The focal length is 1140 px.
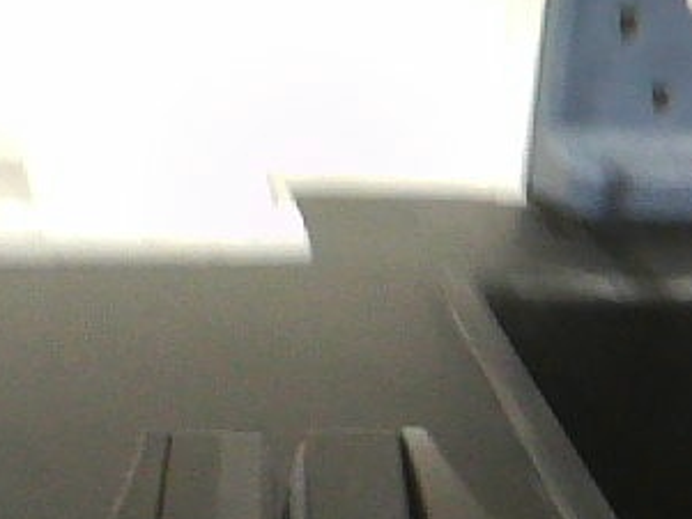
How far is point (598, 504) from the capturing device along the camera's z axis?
522mm

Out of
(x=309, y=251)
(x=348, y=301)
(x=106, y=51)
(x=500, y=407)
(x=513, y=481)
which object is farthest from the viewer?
(x=106, y=51)

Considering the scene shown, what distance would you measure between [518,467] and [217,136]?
1.467 feet

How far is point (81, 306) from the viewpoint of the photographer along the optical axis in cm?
67.4

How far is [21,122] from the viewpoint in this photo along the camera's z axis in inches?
34.68

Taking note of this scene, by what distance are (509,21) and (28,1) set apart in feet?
1.218

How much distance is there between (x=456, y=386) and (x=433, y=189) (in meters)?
0.344

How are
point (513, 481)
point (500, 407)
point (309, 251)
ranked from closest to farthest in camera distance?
point (513, 481) → point (500, 407) → point (309, 251)

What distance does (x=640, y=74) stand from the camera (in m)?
0.911

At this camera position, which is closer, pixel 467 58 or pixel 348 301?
pixel 348 301

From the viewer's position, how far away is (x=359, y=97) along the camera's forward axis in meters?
0.911

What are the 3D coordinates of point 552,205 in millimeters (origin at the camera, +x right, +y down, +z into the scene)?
(159, -42, 896)

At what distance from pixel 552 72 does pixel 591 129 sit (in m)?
0.057

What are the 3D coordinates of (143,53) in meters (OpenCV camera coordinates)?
(-0.156, -0.159, 0.872)

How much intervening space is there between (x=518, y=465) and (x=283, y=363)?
14.4cm

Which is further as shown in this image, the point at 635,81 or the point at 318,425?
the point at 635,81

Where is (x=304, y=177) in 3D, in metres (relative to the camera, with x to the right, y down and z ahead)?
(-0.034, -0.067, 0.931)

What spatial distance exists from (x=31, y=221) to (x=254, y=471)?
27.17 inches

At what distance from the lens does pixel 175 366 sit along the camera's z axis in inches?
24.10

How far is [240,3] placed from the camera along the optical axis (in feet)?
2.847

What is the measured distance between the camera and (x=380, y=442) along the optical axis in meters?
0.115

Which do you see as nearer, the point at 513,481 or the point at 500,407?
the point at 513,481

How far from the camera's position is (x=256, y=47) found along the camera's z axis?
2.898ft
